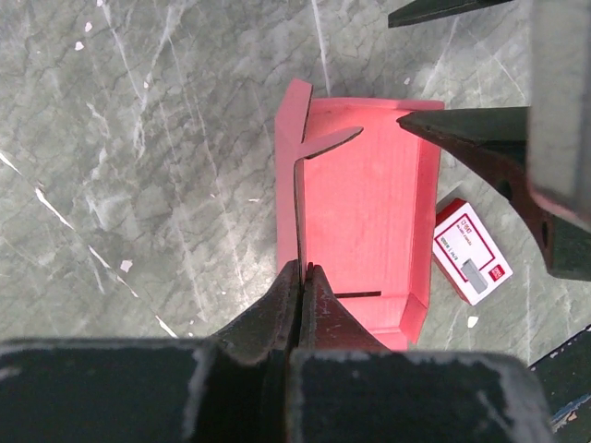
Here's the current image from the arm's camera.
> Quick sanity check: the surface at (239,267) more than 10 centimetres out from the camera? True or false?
true
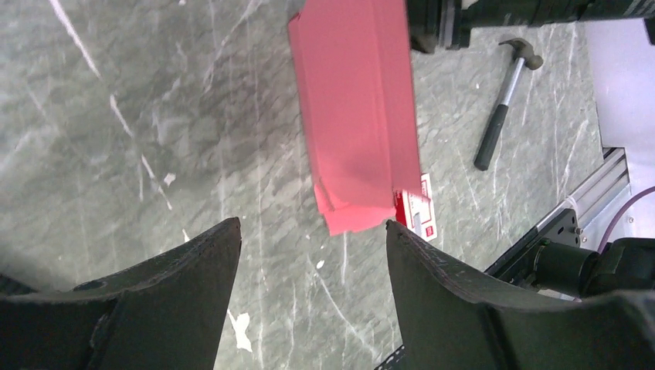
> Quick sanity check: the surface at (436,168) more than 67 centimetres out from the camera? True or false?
false
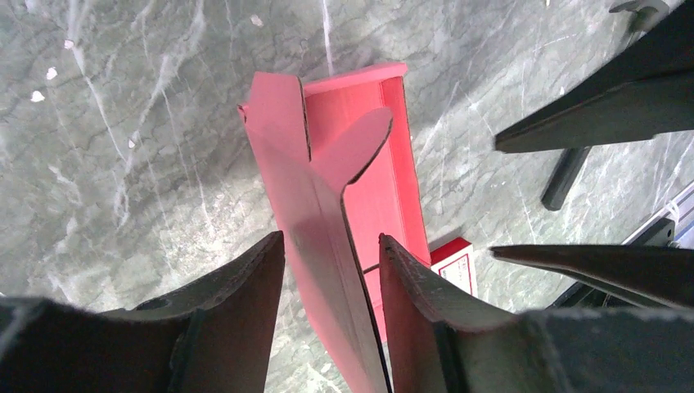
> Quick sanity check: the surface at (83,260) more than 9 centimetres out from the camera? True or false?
true
